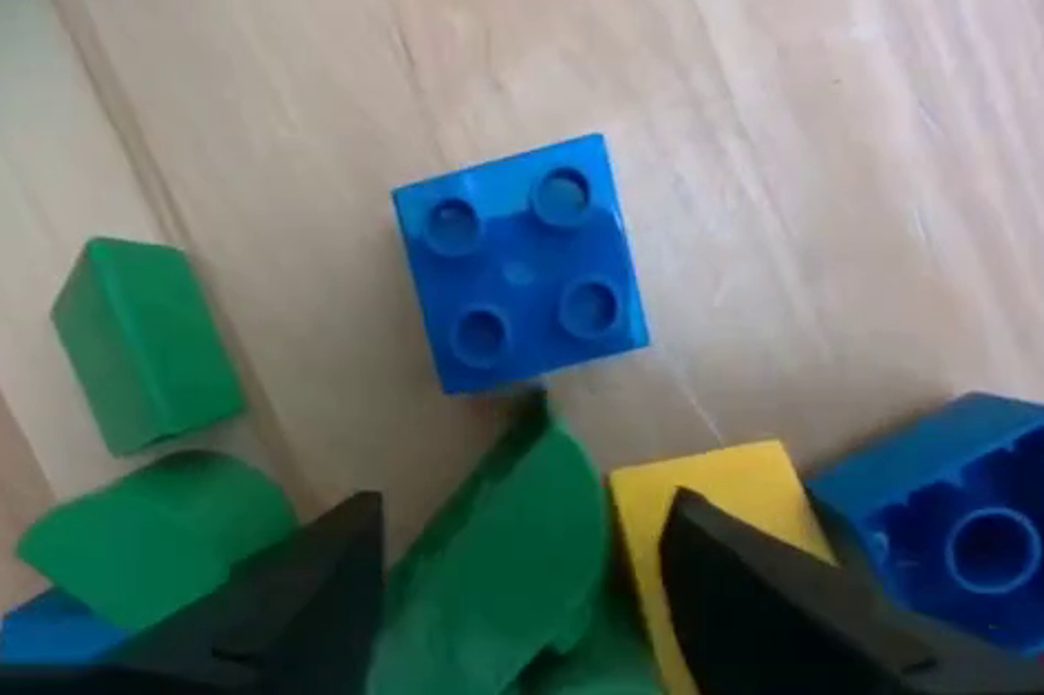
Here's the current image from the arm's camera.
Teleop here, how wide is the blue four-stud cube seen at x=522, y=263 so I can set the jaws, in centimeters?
2.8 centimeters
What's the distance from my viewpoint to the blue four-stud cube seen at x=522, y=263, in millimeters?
94 millimeters
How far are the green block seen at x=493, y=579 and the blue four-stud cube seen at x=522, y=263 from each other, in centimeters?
4.2 centimeters
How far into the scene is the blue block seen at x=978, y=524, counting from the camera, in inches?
4.0 inches
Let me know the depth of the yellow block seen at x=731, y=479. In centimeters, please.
10.8 centimeters
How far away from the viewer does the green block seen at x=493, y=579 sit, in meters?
0.093 meters
